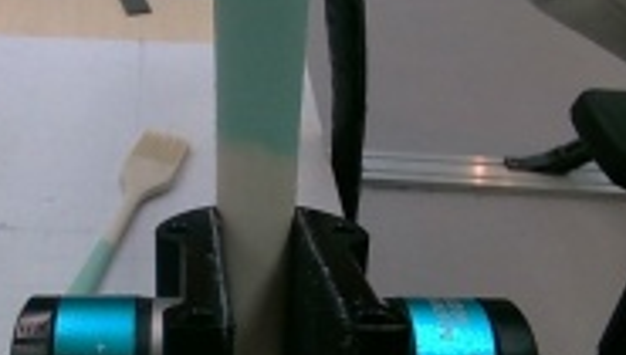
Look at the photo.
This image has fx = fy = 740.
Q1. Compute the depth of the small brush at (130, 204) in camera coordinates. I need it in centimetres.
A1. roughly 40.4 centimetres

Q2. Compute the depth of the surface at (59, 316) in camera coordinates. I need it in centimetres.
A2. roughly 7.2 centimetres

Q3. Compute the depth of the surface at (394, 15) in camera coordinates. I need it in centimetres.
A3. roughly 185.9 centimetres

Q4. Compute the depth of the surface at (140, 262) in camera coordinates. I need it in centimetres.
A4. roughly 37.8 centimetres

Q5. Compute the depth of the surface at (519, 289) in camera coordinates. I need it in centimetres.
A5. roughly 128.3 centimetres

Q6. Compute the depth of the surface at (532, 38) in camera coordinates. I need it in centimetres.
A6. roughly 188.4 centimetres

